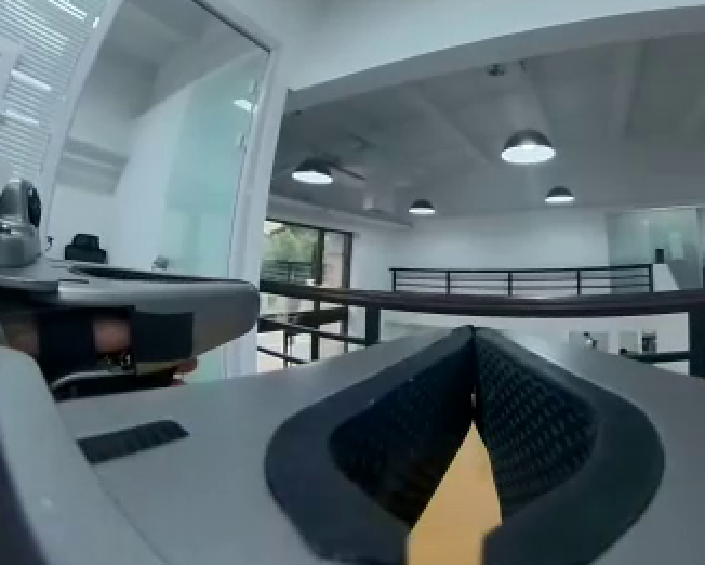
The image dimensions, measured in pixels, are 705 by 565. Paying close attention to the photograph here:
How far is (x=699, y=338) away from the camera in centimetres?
74.4

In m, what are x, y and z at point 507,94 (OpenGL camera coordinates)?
(1.890, 2.382, -3.388)

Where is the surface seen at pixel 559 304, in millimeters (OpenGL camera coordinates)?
(712, -117, -1040)

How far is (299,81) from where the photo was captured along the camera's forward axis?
1.87 m

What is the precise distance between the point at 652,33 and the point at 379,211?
477.9 centimetres

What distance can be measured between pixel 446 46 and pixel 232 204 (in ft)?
4.58

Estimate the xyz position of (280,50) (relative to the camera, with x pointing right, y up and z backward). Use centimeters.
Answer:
(-54.2, 133.9, -175.3)

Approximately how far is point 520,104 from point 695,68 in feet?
8.07

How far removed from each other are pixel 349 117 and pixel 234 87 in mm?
3508

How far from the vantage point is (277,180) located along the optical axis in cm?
516.7

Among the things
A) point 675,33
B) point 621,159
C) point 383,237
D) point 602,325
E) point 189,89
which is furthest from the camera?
point 383,237

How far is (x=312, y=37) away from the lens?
188.0 centimetres

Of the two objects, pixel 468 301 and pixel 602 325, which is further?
pixel 602 325

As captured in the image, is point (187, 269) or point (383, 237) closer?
point (187, 269)

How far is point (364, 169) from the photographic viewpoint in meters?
5.07

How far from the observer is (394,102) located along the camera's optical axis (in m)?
4.16

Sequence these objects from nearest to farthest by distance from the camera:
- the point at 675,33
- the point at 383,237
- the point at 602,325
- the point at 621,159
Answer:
1. the point at 675,33
2. the point at 621,159
3. the point at 602,325
4. the point at 383,237

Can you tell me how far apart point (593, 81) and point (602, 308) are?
371.2 cm

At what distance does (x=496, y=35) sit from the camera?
3.471 feet

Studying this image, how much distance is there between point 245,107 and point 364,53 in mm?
754

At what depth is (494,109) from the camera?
3.83 metres

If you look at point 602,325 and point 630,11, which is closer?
point 630,11

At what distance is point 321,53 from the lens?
180.0 centimetres
